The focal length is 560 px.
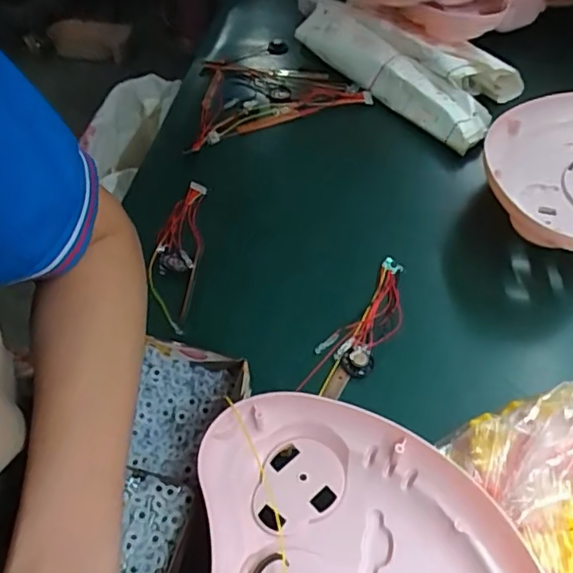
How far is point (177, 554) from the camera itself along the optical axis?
33.7 cm

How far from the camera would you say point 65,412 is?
0.30 m

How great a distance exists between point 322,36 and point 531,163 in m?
0.32

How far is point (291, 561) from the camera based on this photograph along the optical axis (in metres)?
0.34

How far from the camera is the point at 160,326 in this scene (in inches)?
19.16

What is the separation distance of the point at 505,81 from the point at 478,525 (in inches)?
21.52

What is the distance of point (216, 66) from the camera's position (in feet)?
2.47

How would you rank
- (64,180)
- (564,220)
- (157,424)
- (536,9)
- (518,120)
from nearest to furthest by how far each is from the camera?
(64,180) → (157,424) → (564,220) → (518,120) → (536,9)

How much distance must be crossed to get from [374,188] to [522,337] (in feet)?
0.69

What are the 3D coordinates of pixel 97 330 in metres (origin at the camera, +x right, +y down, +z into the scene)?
(-0.113, 0.026, 0.334)

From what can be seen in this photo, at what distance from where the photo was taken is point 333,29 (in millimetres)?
720

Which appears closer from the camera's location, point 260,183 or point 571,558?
point 571,558

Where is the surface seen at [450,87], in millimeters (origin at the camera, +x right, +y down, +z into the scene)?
(196, -238, 672)

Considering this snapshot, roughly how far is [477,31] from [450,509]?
1.819 feet

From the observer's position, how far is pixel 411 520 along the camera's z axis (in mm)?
354

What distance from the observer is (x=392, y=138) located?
64.3 centimetres

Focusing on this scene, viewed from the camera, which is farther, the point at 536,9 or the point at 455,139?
the point at 536,9

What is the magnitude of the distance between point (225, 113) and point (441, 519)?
1.719 feet

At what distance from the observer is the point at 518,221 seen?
484mm

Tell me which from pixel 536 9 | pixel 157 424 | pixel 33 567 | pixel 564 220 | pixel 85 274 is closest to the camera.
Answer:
pixel 33 567

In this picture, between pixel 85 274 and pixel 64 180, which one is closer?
pixel 64 180

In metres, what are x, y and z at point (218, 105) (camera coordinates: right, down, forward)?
(-0.084, -0.225, 0.696)

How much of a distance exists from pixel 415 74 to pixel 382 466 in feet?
1.58
